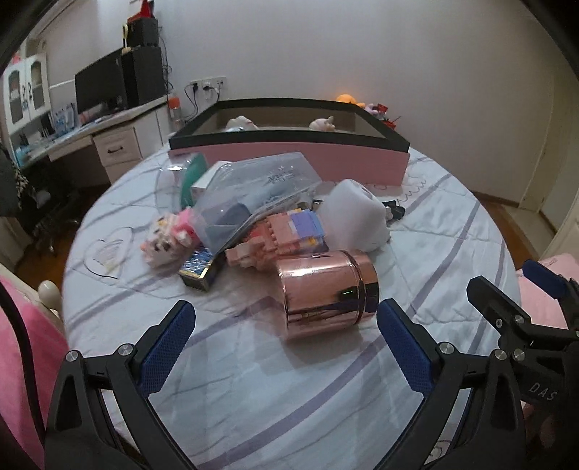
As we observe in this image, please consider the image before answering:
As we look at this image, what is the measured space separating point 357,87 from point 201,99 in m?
0.985

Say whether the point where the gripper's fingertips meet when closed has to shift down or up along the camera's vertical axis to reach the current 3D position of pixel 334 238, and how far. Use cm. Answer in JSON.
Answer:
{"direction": "up", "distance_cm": 3.5}

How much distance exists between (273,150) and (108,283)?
19.6cm

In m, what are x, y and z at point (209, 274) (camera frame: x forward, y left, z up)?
(0.133, 0.047, -0.023)

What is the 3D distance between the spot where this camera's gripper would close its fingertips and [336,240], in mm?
47

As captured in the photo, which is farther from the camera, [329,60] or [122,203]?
[329,60]

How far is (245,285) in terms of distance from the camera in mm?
135

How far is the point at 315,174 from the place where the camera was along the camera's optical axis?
165 millimetres

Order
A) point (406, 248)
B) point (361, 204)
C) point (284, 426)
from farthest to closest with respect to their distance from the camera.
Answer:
point (406, 248)
point (361, 204)
point (284, 426)

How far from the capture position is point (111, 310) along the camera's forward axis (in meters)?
0.112

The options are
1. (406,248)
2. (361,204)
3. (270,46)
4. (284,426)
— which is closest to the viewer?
(284,426)

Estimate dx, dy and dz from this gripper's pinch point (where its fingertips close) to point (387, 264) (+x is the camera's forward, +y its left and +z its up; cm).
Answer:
(1.8, -7.5, 1.6)

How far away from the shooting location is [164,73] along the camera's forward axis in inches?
37.28

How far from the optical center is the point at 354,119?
375 mm

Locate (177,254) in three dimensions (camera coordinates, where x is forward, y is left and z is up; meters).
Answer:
(0.145, 0.076, -0.012)

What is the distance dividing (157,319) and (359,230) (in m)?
0.135

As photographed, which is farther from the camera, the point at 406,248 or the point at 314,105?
the point at 314,105

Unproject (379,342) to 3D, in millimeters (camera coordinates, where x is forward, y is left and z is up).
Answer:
(106, -53, -58)

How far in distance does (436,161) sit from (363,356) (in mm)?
1904

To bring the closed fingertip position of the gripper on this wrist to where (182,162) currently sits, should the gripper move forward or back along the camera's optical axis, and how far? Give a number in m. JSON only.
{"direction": "forward", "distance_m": 0.045}

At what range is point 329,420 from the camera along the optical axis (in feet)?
0.252

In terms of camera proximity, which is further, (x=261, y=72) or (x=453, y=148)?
(x=453, y=148)

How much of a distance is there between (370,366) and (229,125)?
0.282 meters

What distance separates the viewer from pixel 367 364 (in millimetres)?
98

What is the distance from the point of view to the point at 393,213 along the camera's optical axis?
18.9cm

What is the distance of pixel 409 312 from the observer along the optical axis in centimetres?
11.9

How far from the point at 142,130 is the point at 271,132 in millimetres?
1053
